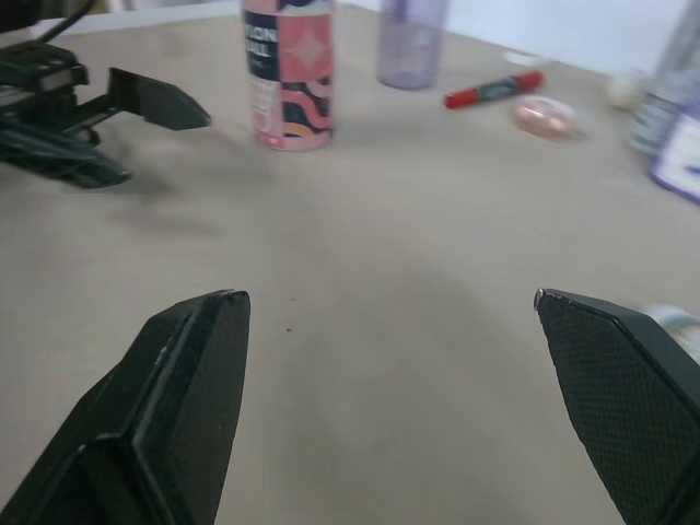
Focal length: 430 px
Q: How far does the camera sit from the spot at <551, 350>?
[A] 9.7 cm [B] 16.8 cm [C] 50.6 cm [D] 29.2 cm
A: [A]
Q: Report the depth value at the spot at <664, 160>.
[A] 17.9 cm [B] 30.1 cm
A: [B]
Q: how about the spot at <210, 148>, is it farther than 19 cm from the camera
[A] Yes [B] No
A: [A]
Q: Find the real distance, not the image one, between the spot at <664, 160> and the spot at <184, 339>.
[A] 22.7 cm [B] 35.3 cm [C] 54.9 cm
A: [B]
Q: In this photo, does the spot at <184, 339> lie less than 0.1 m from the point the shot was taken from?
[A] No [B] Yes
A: [B]
